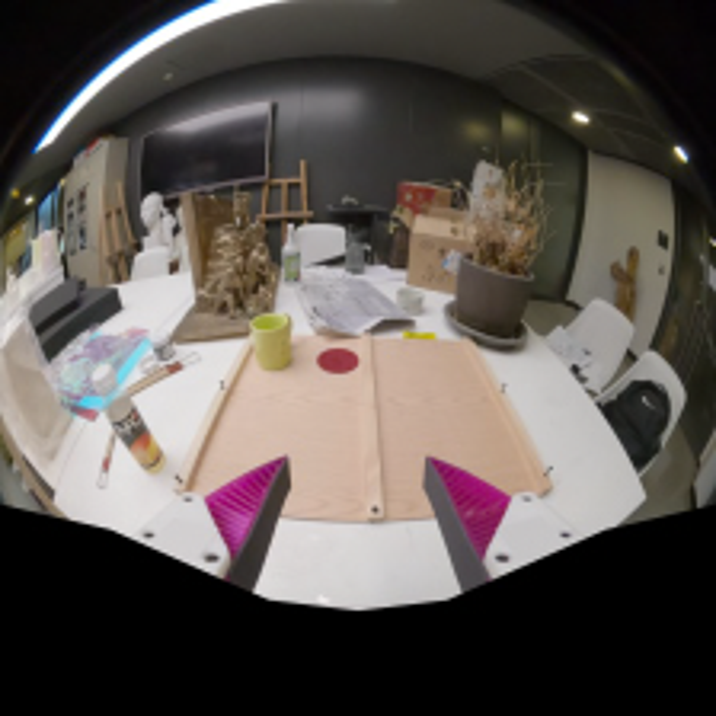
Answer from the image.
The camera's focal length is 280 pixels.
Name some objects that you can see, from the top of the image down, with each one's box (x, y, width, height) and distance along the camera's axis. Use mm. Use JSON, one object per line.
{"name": "potted dried plant", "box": [454, 163, 96, 176], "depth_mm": 653}
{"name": "cardboard box", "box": [396, 182, 55, 35], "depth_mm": 1925}
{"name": "cardboard box", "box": [406, 211, 67, 83], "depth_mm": 920}
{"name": "white chair", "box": [294, 224, 51, 44], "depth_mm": 1771}
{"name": "white chair", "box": [131, 246, 38, 35], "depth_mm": 1528}
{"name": "newspaper", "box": [297, 275, 115, 61], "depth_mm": 827}
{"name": "white cup", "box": [396, 288, 29, 28], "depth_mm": 801}
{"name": "wooden board", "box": [173, 307, 76, 38], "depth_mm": 638}
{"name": "yellow-green mug", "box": [249, 313, 42, 58], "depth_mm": 513}
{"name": "wooden board", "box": [182, 336, 368, 185], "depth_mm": 420}
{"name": "dark red disc", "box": [316, 348, 42, 26], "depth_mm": 608}

